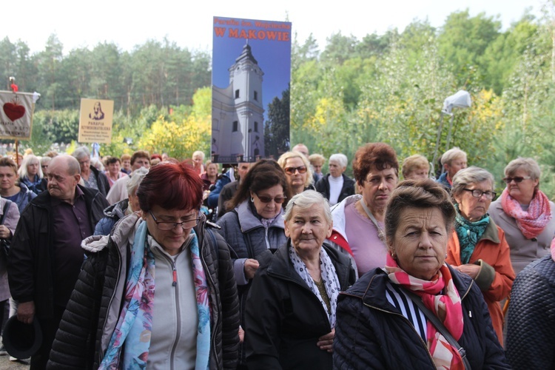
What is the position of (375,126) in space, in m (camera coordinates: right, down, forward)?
(3.76, -2.23, 20.00)

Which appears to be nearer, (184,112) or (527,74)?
(527,74)

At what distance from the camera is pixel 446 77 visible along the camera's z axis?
83.4 feet

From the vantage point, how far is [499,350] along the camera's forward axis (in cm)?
222

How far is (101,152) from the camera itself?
31.1 meters

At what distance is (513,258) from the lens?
4.73 meters

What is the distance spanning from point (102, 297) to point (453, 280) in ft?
5.29

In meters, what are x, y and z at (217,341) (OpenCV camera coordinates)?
(-0.32, 0.83, 2.77)

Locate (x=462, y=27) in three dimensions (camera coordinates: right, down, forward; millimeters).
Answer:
(26173, -22307, 73688)

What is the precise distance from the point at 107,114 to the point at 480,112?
1189 centimetres

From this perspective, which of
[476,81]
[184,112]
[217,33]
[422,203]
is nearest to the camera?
[422,203]

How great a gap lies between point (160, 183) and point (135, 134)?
1948 inches

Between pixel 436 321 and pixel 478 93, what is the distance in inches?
661

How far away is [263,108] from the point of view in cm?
661

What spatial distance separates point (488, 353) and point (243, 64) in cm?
512

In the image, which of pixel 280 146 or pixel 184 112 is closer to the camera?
pixel 280 146

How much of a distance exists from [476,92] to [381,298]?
50.8ft

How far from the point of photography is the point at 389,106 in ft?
91.2

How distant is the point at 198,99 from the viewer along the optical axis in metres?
70.4

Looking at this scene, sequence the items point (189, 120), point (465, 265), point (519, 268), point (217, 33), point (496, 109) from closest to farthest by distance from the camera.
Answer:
point (465, 265)
point (519, 268)
point (217, 33)
point (496, 109)
point (189, 120)

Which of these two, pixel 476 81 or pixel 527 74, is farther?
pixel 527 74

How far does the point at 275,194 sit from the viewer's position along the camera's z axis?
159 inches

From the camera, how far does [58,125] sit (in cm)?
6731
